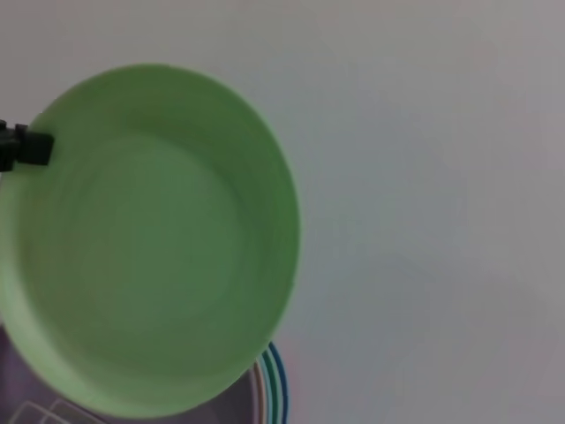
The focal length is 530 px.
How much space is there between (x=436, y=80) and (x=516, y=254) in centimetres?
20.7

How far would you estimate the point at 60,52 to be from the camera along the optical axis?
2.162 ft

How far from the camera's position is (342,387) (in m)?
0.54

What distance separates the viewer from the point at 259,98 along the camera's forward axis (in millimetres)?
618

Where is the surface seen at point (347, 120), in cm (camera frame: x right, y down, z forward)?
(6.6, -10.4, 60.0)

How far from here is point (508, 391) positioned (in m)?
0.52

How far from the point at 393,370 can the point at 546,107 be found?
1.054ft

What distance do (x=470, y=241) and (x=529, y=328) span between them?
0.10 m

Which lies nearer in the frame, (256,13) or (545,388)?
(545,388)

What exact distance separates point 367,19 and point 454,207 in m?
0.24

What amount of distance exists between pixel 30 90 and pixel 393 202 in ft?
1.48

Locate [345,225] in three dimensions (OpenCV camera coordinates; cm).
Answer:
(6.1, 1.3, 57.2)

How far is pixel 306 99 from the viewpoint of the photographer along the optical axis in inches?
24.07

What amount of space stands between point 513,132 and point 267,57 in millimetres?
286

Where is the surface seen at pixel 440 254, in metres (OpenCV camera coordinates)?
(0.157, 0.043, 0.555)

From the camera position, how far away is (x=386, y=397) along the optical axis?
1.739 feet

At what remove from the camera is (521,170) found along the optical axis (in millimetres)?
564

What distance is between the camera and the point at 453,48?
60.3 centimetres

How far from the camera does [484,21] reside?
60.5cm
